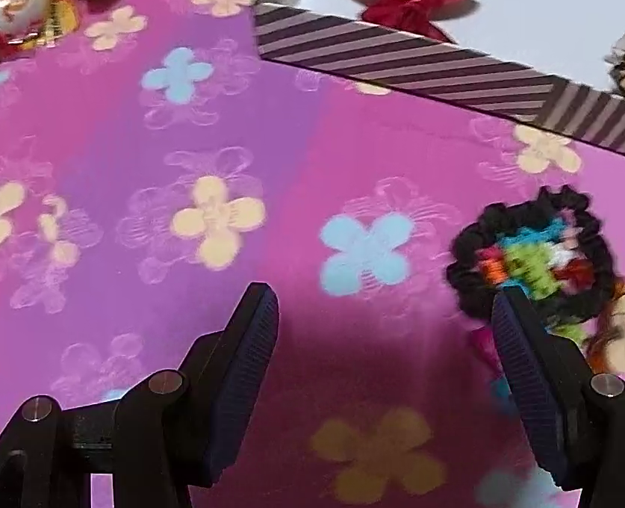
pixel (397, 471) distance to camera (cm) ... 14.3
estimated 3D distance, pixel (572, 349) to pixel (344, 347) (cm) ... 8.9
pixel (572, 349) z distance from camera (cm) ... 8.4
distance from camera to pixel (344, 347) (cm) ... 16.2
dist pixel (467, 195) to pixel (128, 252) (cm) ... 14.4
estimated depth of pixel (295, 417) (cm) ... 15.3
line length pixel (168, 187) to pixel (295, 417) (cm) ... 10.8
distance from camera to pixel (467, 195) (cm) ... 18.7
